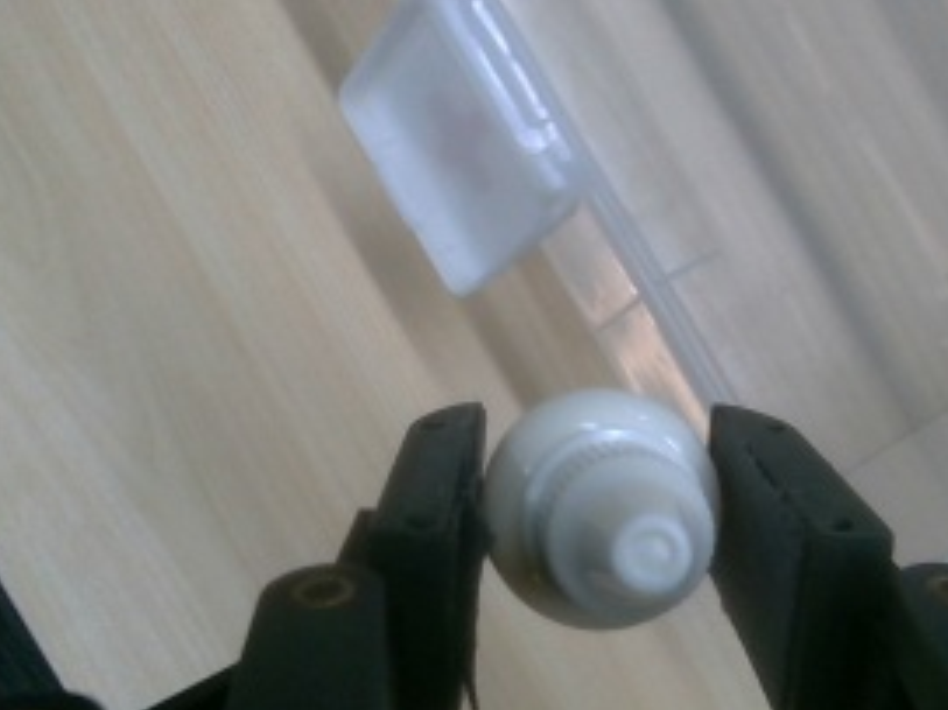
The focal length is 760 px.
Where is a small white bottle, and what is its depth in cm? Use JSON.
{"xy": [599, 480], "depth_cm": 8.1}
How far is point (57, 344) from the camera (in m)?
0.26
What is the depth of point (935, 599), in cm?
6.6
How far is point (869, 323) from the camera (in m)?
0.28
